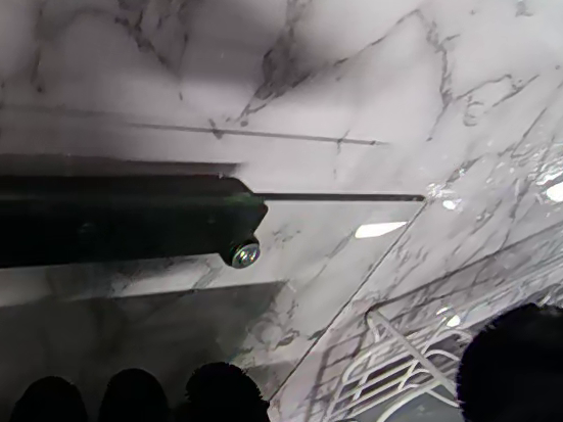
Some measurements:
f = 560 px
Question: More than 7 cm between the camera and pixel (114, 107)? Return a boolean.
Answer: True

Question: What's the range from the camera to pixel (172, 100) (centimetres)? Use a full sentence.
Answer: From where the picture was taken, pixel (172, 100) is about 15.9 cm away.

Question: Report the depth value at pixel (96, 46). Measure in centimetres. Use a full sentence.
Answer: Seen from the camera, pixel (96, 46) lies at a depth of 13.4 cm.

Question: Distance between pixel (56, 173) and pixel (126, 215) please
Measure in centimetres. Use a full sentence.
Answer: The vector from pixel (56, 173) to pixel (126, 215) has a length of 2.5 cm.

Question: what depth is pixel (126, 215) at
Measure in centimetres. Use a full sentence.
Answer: Along the camera's viewing axis, pixel (126, 215) is 14.6 cm out.

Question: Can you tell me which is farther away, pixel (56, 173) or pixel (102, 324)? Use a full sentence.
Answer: Between pixel (56, 173) and pixel (102, 324), the one lying at greater depth is pixel (102, 324).

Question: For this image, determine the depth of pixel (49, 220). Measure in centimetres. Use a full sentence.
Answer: Seen from the camera, pixel (49, 220) lies at a depth of 13.1 cm.

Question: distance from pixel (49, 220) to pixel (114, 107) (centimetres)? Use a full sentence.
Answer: A straight line from pixel (49, 220) to pixel (114, 107) would be 3.7 cm long.

